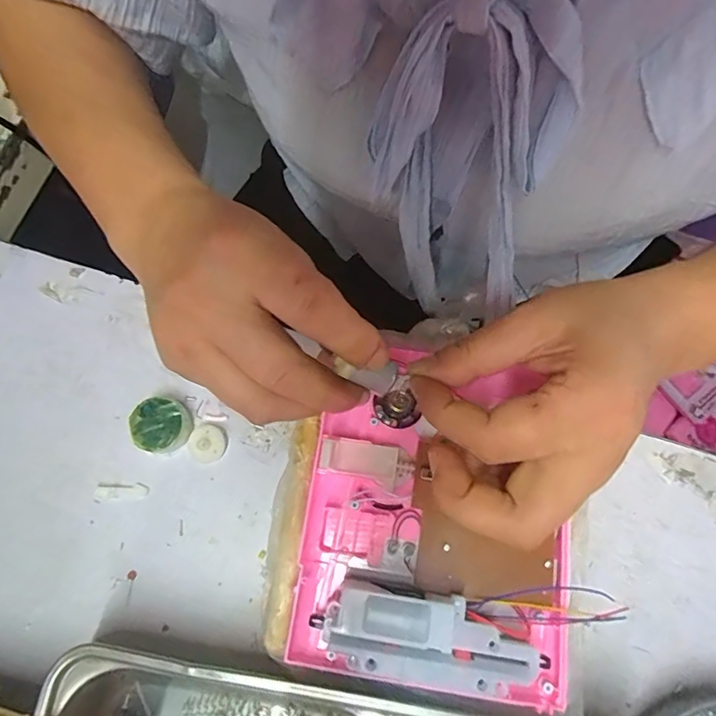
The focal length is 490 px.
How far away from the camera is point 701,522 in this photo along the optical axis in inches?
11.31

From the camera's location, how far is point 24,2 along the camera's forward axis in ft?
0.872

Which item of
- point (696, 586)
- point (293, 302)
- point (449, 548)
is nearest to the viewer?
point (293, 302)

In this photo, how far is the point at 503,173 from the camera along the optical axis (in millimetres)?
219

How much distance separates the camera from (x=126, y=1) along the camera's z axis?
0.255 m

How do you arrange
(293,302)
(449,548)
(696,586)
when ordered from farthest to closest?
(696,586) → (449,548) → (293,302)

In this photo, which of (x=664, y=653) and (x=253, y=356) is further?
(x=664, y=653)

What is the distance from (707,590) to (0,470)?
1.388 feet

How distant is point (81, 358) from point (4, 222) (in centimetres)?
14.7

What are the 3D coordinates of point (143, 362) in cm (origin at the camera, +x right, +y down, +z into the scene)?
(-14.2, 0.3, 32.2)

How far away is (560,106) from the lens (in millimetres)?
205

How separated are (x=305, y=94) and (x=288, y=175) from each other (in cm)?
16.1

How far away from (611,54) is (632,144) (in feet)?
0.135

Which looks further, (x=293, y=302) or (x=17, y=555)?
(x=17, y=555)

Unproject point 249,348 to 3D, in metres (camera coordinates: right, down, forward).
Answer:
(-0.040, -0.004, 0.182)

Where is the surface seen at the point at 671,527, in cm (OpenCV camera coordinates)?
(18.5, 10.0, 28.9)

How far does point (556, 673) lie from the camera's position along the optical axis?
22.9 centimetres

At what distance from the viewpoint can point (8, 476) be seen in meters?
0.299

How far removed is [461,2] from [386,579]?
9.89 inches

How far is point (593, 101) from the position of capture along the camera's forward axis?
20.1cm

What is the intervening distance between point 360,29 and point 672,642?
0.349 m

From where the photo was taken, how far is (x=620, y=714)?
0.849 ft
